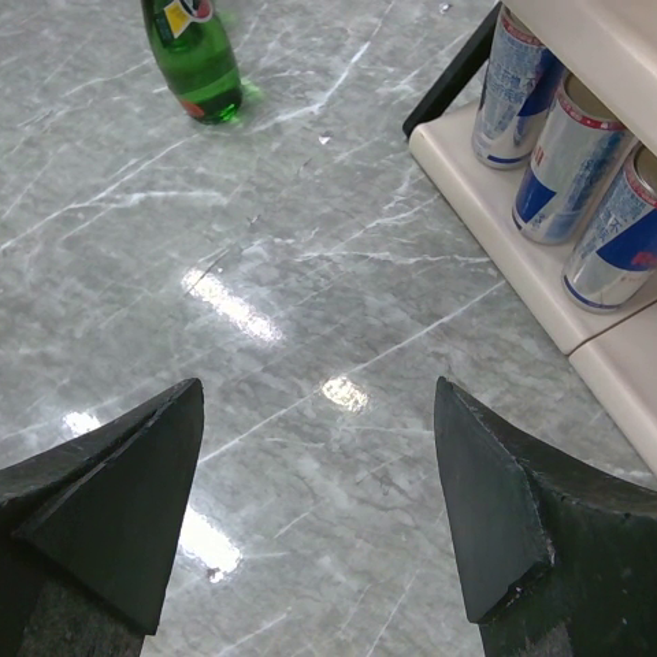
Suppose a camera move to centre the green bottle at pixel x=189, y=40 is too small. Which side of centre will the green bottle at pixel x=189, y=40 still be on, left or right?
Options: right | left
left

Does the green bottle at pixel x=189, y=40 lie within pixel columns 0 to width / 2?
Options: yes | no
yes

